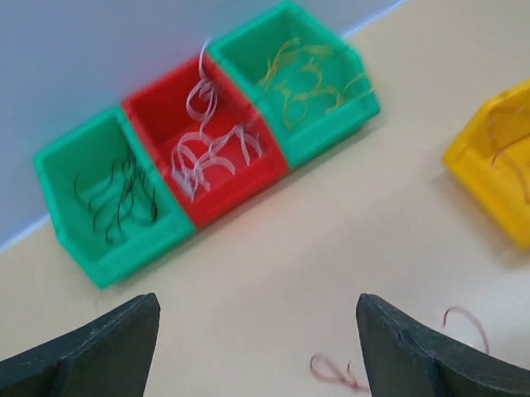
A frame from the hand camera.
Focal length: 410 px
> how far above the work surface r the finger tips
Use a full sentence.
To bring its tips level with the work surface, the hand must descend 0.240 m.
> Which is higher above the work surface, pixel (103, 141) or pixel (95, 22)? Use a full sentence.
Of pixel (103, 141) and pixel (95, 22), pixel (95, 22) is higher.
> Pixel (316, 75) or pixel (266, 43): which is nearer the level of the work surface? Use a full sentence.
The one that's lower is pixel (316, 75).
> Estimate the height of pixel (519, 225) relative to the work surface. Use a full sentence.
Relative to the work surface, the height of pixel (519, 225) is 0.037 m.
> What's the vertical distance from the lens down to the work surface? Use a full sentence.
The camera is 0.376 m above the work surface.
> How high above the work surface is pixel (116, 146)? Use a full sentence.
Measured up from the work surface, pixel (116, 146) is at 0.043 m.
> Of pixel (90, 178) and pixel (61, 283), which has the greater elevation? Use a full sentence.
The one that's higher is pixel (90, 178).
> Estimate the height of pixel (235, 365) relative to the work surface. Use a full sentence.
Pixel (235, 365) is 0.000 m above the work surface.
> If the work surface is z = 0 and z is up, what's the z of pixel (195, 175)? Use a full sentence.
Measured up from the work surface, pixel (195, 175) is at 0.018 m.
